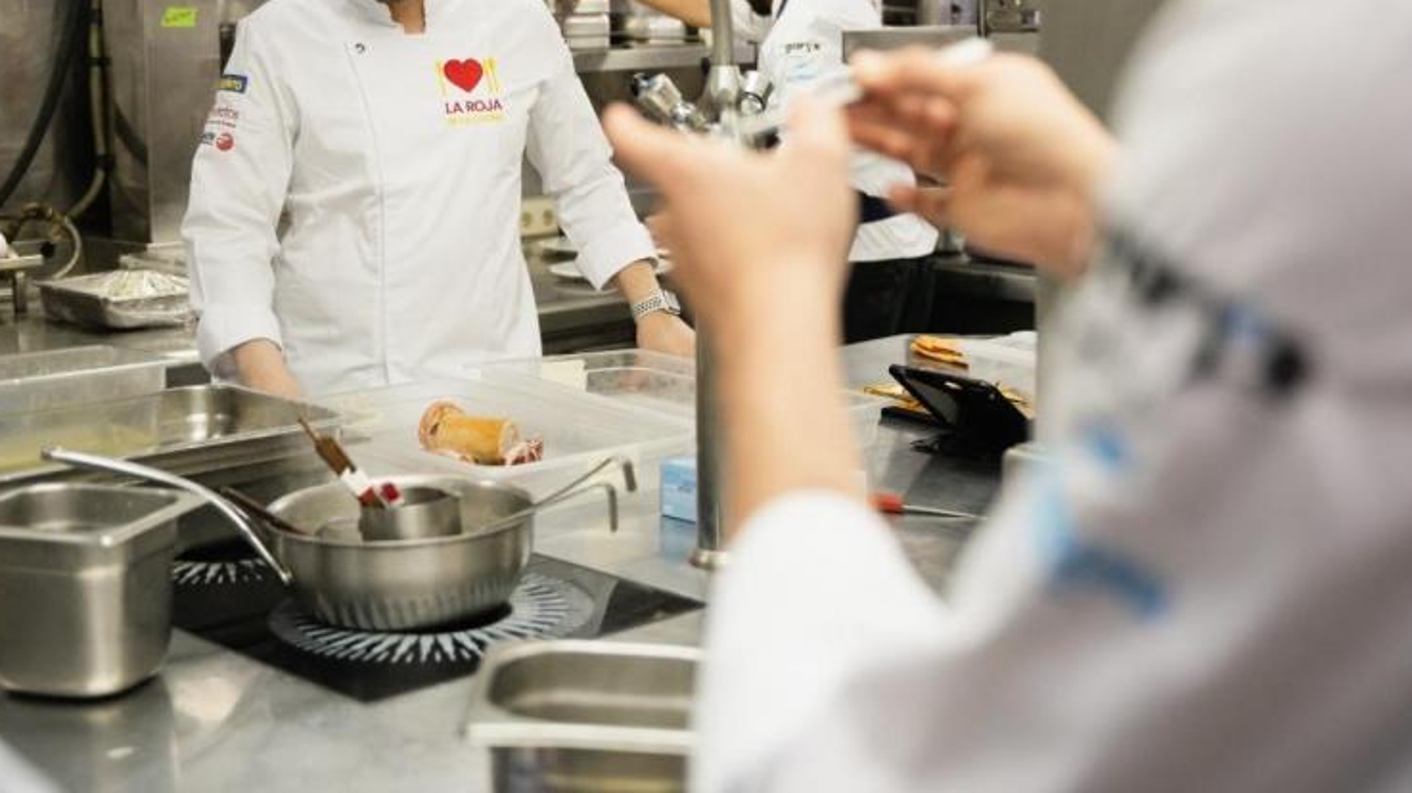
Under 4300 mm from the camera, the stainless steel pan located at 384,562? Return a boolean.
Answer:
True
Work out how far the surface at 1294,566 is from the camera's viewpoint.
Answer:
~149.3 cm
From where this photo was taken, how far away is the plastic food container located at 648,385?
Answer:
~330.6 cm
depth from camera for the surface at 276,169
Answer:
~385.3 cm
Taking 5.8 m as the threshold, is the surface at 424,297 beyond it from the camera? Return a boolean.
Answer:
False
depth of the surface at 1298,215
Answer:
~148.1 cm
